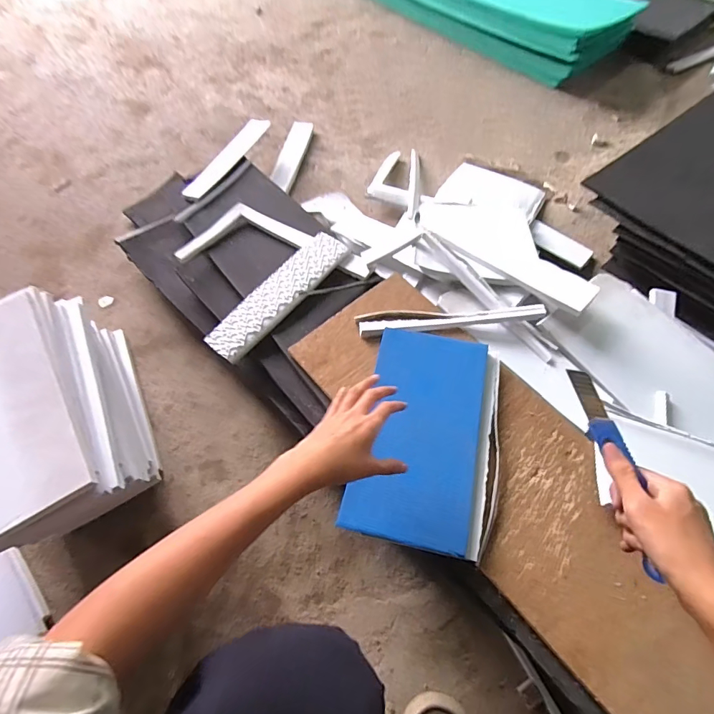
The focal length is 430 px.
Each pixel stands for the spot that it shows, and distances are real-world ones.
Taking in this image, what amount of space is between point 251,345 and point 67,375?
0.810 ft

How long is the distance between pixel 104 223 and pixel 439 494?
0.90 metres

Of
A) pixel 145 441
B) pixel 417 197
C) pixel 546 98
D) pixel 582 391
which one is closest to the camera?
pixel 582 391

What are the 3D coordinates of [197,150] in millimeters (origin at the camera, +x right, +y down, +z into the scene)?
(-399, -518, 1083)

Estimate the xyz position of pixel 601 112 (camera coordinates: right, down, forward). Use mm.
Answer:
(616, -614, 1089)

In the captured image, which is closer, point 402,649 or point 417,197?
point 402,649

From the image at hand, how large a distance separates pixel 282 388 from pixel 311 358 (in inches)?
2.71

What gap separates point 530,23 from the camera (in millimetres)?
1110

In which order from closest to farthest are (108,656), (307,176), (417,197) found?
(108,656) < (417,197) < (307,176)

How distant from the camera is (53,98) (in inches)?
48.07

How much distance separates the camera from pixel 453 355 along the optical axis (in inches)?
24.39

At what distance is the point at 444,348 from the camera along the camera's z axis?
627mm

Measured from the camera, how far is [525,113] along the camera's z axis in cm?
110.7

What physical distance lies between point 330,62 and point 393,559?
1303 millimetres

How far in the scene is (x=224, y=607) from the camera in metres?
0.59

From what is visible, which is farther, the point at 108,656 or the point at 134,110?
the point at 134,110

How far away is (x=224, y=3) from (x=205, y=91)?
1.712 feet

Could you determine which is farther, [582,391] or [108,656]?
[582,391]

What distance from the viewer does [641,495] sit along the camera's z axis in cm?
32.9

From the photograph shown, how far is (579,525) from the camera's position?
52.6cm

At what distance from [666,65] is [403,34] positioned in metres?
0.73

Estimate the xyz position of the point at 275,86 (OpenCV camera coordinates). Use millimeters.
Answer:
(-225, -747, 1195)

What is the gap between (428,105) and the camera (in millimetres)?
1145
